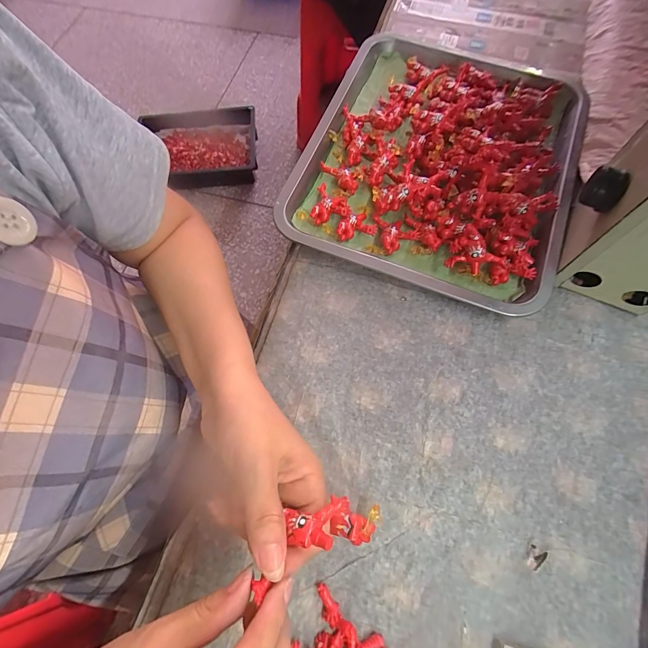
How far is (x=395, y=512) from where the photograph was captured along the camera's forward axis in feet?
0.88

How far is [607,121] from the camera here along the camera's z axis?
381mm

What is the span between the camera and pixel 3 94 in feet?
0.56

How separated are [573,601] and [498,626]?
5.5 cm

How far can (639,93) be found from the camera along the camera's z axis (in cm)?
39.7

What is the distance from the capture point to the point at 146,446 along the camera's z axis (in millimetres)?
265

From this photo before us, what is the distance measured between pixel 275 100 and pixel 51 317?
1.65m

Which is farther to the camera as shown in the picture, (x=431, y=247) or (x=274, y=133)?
(x=274, y=133)

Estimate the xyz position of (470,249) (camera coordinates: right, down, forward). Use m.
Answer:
(0.128, -0.065, 0.309)

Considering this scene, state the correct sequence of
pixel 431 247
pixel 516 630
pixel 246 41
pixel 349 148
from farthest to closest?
pixel 246 41 > pixel 349 148 > pixel 431 247 > pixel 516 630

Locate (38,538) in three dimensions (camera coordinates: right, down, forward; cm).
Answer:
(-16.1, 12.1, 20.0)

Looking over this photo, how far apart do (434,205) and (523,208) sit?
0.08 metres

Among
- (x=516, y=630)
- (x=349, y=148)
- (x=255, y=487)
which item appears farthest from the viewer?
(x=349, y=148)

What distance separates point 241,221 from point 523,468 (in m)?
1.18

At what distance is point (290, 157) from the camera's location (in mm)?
1347

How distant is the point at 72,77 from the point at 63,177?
0.224ft

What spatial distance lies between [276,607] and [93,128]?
29.6 centimetres

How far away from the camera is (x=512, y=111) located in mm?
364

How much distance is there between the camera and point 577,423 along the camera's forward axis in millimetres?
285

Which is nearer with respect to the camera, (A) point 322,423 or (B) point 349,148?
(A) point 322,423

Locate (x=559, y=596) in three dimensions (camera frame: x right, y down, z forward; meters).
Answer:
(0.163, 0.188, 0.245)

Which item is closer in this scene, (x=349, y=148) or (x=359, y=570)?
(x=359, y=570)

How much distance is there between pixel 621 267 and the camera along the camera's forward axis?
0.911 feet
